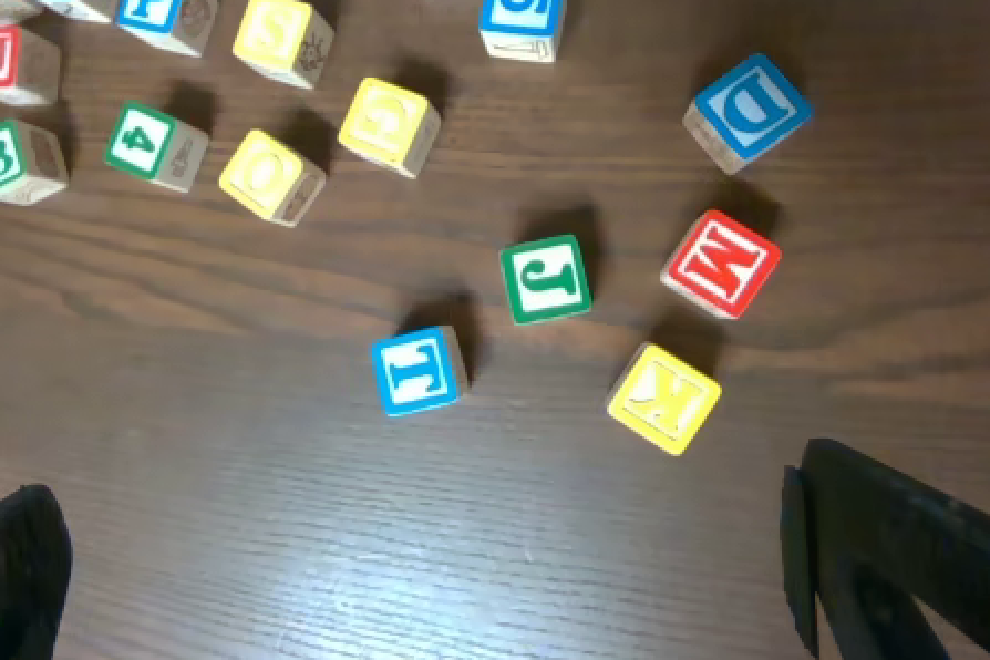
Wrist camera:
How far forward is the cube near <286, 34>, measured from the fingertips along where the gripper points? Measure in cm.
The approach depth from the fingertips to the cube near <286, 34> is about 24.8 cm.
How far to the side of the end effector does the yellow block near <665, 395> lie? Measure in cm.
The arm's lateral step to align the jaws with the yellow block near <665, 395> is 9.4 cm right.
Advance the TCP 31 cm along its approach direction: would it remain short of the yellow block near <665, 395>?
no
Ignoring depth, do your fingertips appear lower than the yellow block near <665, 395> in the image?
Yes.
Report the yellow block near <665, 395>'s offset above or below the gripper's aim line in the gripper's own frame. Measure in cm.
In the gripper's own frame, the vertical correction needed to align with the yellow block near <665, 395> is 8.1 cm down.
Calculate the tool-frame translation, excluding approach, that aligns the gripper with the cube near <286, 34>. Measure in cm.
The in-plane displacement from the gripper axis to the cube near <286, 34> amounts to 5.3 cm left and 3.2 cm up.
